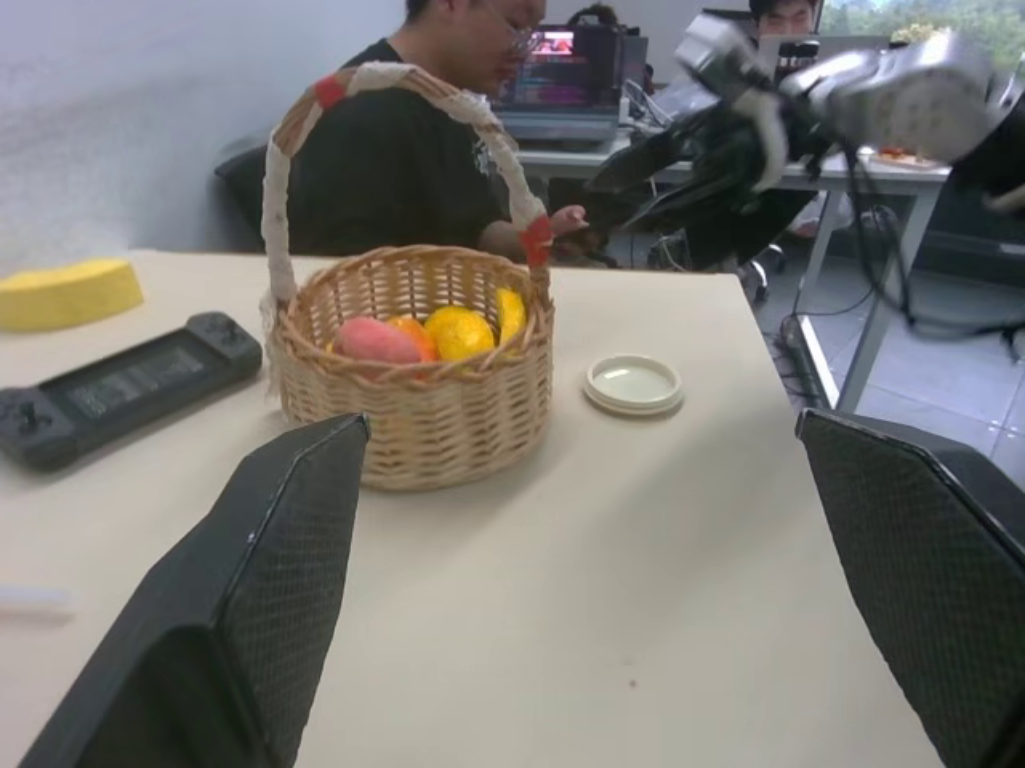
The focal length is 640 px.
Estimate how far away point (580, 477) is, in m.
0.426
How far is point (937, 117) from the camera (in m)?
0.357
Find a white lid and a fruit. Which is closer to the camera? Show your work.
White lid: at (638, 384), depth ≈ 53.2 cm
Fruit: at (407, 324), depth ≈ 48.2 cm
Depths: 48.2 < 53.2
Closer: fruit
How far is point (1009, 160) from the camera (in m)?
0.358
